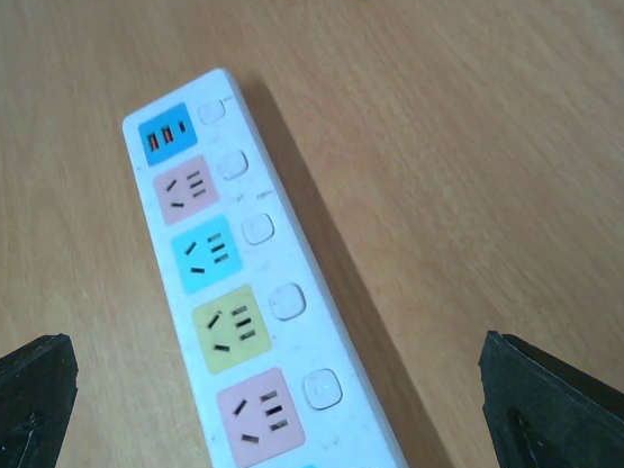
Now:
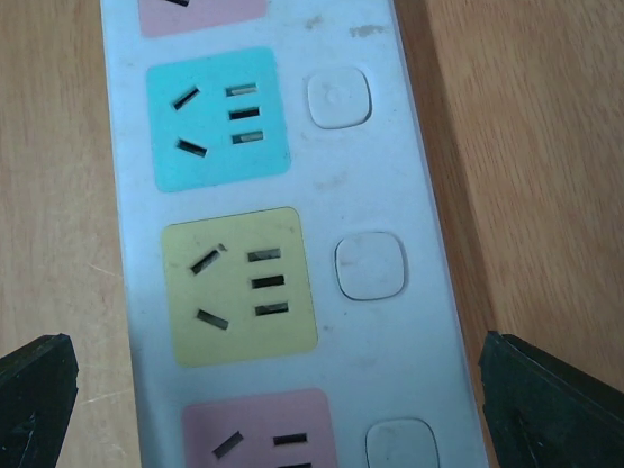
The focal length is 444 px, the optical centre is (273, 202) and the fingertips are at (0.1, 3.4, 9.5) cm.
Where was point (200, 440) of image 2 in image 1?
[227, 408]
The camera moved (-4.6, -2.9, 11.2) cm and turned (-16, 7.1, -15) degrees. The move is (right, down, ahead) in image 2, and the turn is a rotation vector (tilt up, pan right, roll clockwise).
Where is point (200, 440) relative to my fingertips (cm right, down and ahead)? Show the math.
In image 1: (227, 408)
Lens distortion: small
Without the rotation = (227, 408) rotated by (16, -7.1, 15) degrees = (143, 252)
Disparity in y = 252 - 440 = -188 px
Pixels from centre = 252 - 202 = 50 px
Depth = (focal length · move down - pixels from centre · move ahead) / disparity = (444 · (-2.9) - 50 · 11.2) / (-188) = (-1287.6 - 560) / (-188) = -1847.6 / (-188) = 9.8 cm
Right of the camera = (x - centre x) · depth / focal length = (200 - 273) · 9.8 / 444 = -1.6 cm
Down from the camera = (y - centre y) · depth / focal length = (440 - 202) · 9.8 / 444 = 5.3 cm
Offset = (right, down, depth) - fingertips = (-1.6, 5.3, 9.8) - (0.1, 3.4, 9.5) = (-1.7, 1.9, 0.3) cm
Would the fingertips close on that exact spot? no
